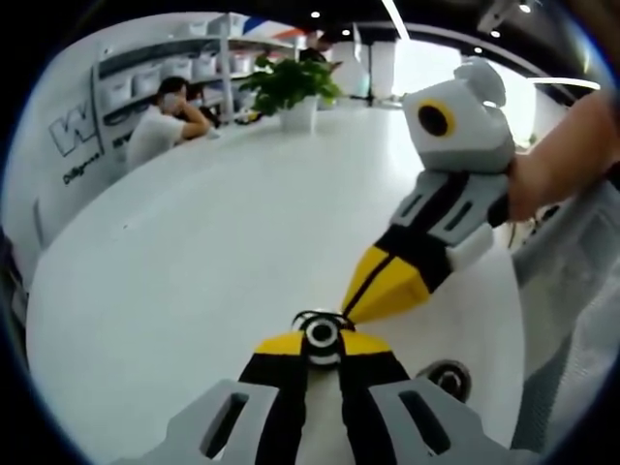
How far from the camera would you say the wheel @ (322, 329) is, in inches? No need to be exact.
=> 5 inches
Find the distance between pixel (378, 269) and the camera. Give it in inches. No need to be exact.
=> 5 inches
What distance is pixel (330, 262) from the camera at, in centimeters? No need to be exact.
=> 20 centimeters
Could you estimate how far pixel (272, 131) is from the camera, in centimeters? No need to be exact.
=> 70 centimeters
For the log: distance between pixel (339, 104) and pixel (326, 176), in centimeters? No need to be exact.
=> 174 centimeters
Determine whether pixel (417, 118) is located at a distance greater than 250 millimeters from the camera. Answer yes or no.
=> No
